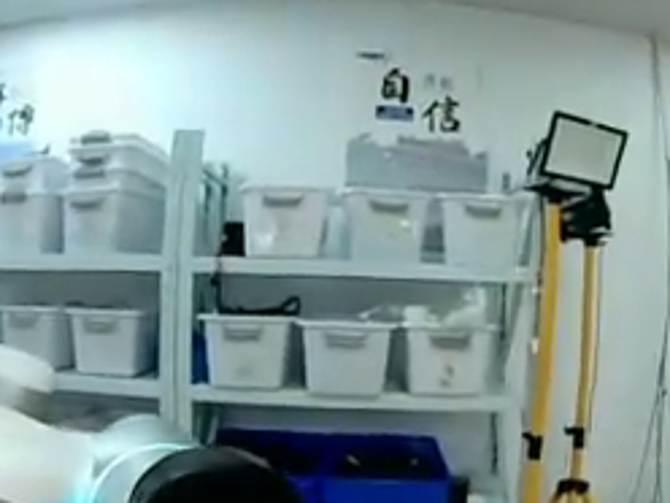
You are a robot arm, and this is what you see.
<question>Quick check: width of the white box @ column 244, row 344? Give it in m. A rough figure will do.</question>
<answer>approximately 0.25 metres</answer>
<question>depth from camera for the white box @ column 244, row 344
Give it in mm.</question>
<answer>approximately 1735 millimetres</answer>
